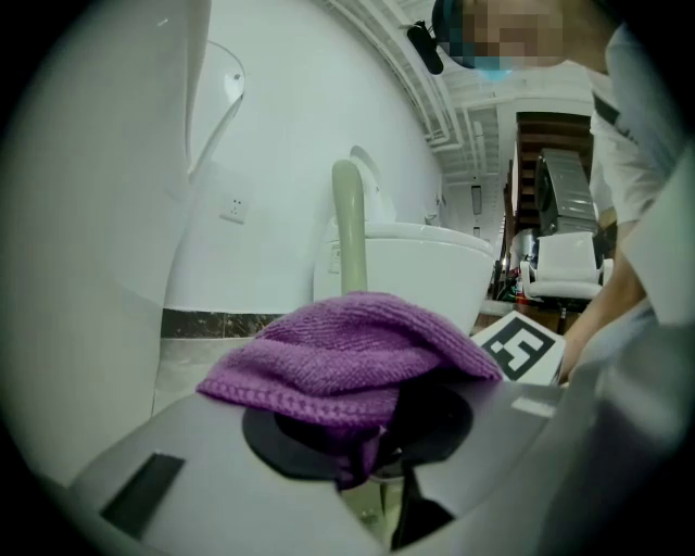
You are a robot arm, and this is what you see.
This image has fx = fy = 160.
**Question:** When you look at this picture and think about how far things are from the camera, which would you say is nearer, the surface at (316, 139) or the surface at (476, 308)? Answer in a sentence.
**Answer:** The nearer to the camera, of the surface at (316, 139) and the surface at (476, 308), is the surface at (476, 308).

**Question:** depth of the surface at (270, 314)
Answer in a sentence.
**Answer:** The z-distance from the camera to the surface at (270, 314) is 62 cm.

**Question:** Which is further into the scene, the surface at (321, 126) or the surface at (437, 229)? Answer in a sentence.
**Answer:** When the surface at (321, 126) and the surface at (437, 229) are compared by camera distance, the farther is the surface at (321, 126).

